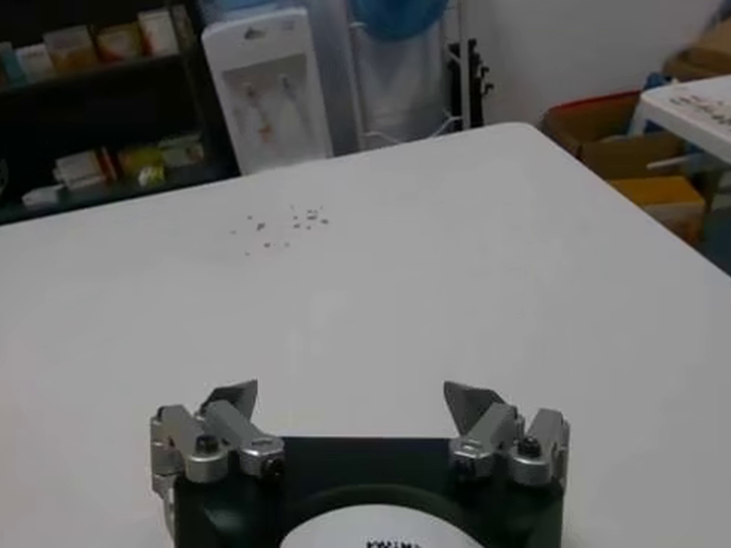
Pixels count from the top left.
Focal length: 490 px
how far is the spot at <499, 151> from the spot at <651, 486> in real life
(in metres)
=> 0.410 metres
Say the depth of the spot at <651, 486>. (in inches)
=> 9.3 inches
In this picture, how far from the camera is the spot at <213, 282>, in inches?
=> 17.1 inches
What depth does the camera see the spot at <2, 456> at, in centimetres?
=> 29.9 centimetres
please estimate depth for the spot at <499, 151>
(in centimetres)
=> 56.8 centimetres
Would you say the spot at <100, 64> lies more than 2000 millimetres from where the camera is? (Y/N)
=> N
